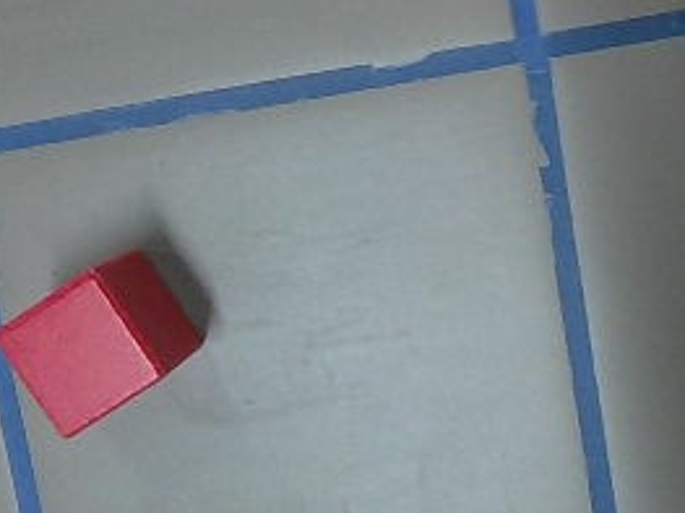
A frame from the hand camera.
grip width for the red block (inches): 2.5
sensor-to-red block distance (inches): 17.6
